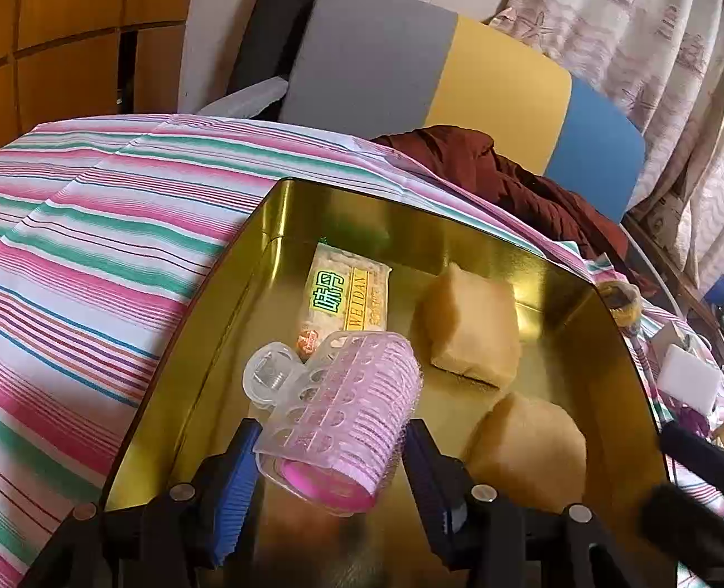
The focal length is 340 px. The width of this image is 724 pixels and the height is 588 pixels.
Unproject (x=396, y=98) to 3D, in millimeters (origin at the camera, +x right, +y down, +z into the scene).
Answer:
(100, -520, 803)

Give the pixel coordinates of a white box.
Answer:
(688, 380)

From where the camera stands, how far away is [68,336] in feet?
0.467

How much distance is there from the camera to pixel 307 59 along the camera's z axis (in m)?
0.758

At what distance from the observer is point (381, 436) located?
101mm

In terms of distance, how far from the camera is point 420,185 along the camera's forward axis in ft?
1.317

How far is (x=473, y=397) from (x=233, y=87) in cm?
107.7

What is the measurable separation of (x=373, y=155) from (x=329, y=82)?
548mm

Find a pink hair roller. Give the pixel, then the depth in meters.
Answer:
(351, 408), 0.104 meters

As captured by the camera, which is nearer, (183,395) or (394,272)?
(183,395)

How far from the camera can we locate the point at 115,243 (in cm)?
20.3

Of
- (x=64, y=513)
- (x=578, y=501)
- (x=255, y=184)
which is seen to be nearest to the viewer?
(x=64, y=513)

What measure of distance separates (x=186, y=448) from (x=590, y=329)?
29.7 cm

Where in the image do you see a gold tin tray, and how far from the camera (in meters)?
[284,212], 0.233 meters

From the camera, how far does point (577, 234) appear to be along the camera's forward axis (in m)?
0.544

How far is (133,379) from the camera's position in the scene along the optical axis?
143 mm

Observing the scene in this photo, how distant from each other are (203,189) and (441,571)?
0.329 m

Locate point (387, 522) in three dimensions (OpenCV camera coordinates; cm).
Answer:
(1.4, 10.3, 13.1)

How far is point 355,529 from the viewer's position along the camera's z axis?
0.125 metres

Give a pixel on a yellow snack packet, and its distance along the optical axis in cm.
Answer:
[345, 296], 19.3 cm

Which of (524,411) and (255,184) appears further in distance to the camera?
(255,184)

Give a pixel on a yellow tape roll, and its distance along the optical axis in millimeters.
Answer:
[621,296], 296 millimeters
